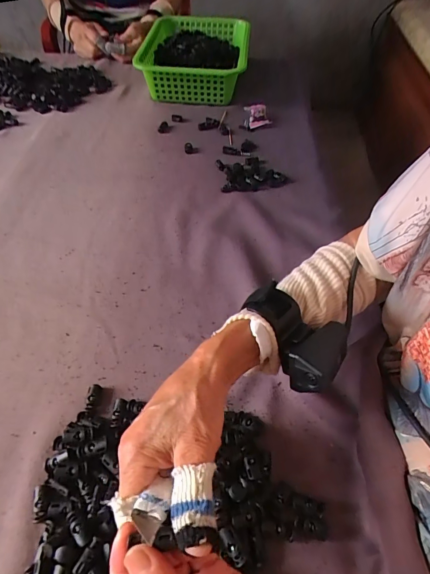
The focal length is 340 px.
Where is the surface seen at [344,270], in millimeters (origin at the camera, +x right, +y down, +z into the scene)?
(122, -15, 320)

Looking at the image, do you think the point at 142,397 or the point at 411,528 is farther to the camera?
the point at 142,397

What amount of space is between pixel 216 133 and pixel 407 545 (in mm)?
652

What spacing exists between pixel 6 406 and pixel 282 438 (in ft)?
0.909

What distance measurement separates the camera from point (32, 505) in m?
0.288

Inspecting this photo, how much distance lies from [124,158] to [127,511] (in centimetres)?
54.1

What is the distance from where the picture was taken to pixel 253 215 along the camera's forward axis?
1.673ft

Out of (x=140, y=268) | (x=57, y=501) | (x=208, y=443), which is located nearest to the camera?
(x=208, y=443)

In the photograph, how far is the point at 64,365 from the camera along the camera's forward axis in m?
0.368

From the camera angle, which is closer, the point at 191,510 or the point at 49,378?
the point at 191,510

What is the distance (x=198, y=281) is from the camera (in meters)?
0.437

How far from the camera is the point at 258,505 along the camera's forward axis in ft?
0.932

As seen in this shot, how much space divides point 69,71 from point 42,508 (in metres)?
0.833

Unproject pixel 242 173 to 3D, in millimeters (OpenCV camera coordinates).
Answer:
(46, -191, 568)

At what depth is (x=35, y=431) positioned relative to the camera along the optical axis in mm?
327

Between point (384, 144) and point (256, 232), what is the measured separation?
1342 mm

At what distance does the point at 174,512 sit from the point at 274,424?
0.163 m

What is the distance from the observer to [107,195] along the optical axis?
0.537 meters

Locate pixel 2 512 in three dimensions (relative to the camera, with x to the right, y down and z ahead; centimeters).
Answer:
(-18.0, 19.1, 28.7)

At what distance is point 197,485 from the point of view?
0.195 m

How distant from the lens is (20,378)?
0.358 meters

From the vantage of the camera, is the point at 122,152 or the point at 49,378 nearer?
the point at 49,378

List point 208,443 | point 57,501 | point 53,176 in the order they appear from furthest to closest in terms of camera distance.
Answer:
point 53,176 > point 57,501 > point 208,443
